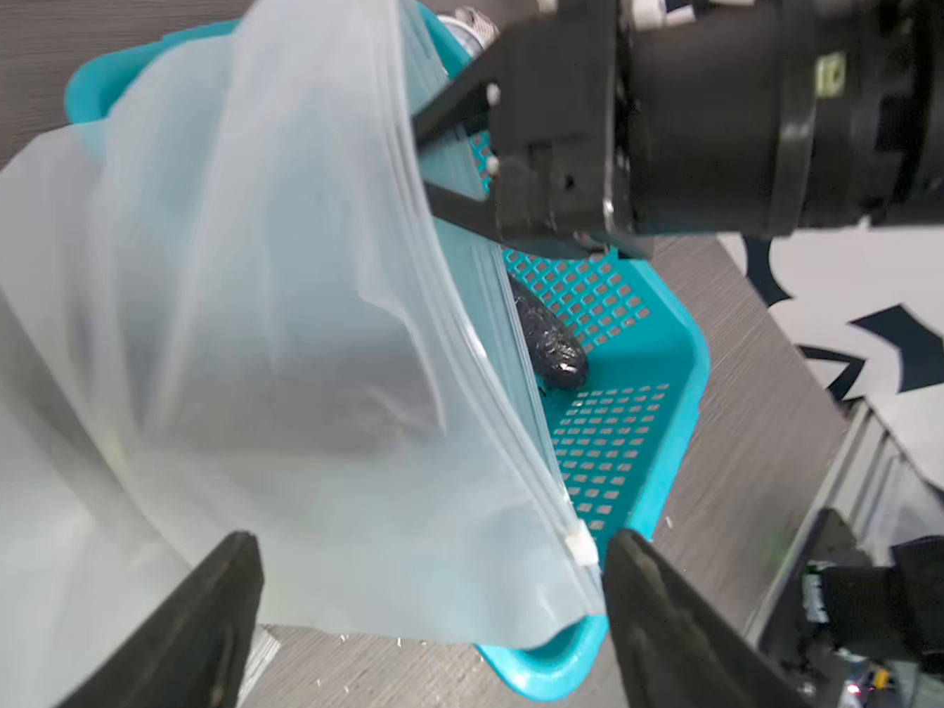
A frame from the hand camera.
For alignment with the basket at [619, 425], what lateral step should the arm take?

Right: 13.4 centimeters

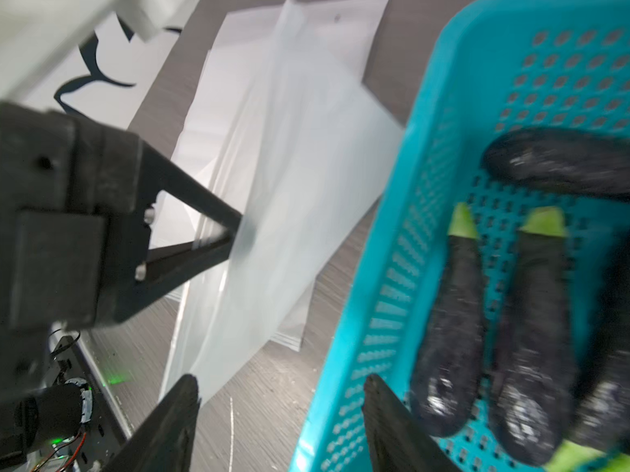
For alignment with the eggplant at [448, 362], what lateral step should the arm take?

Right: 10.9 centimeters

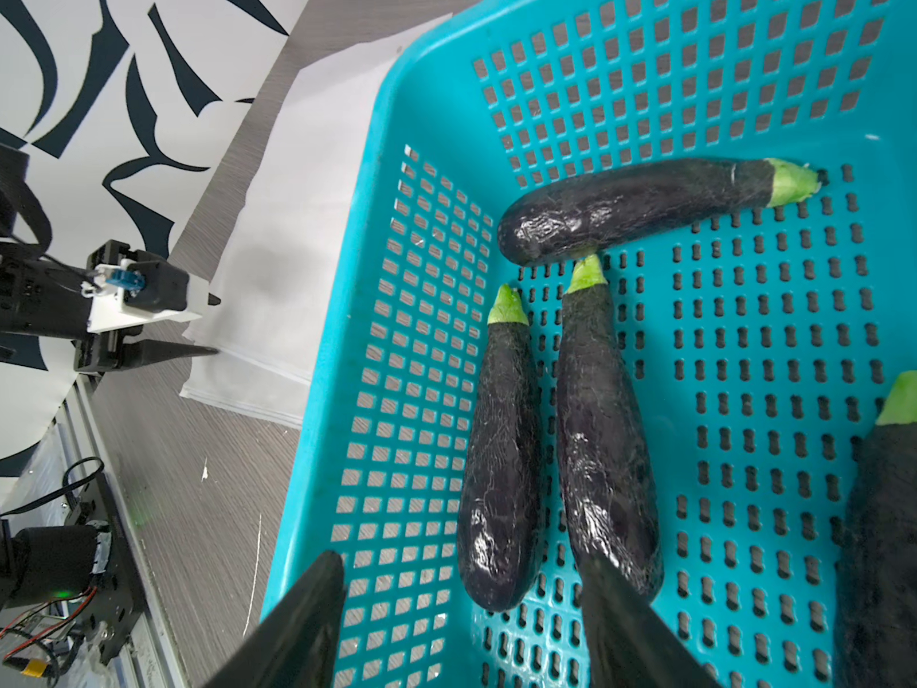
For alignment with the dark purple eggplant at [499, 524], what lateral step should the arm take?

Right: 1.2 centimeters

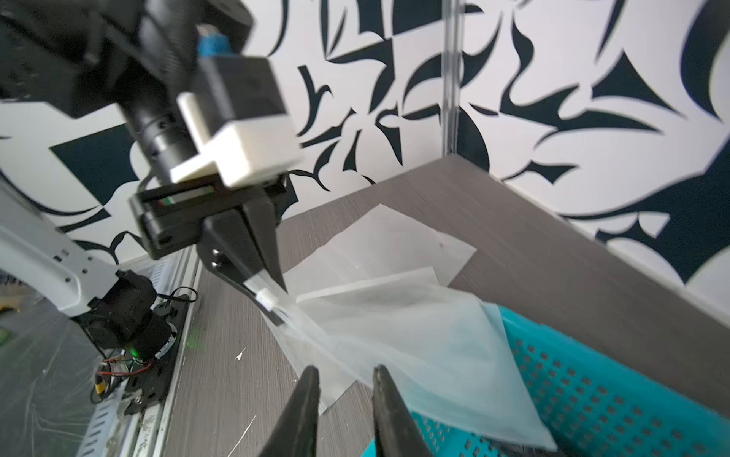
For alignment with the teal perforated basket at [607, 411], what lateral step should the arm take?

Right: 21.2 centimeters

